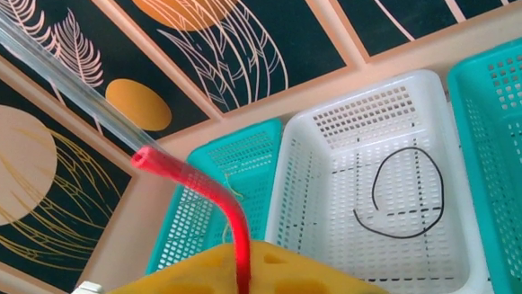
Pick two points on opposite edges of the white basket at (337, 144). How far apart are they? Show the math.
True span ≈ 26.4 cm
Edges: (267, 225), (466, 182)
Span in the image = √((466 - 267)² + (225 - 182)²) = 204 px
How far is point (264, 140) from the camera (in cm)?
73.6
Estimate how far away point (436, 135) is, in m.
0.546
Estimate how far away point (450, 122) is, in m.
0.448
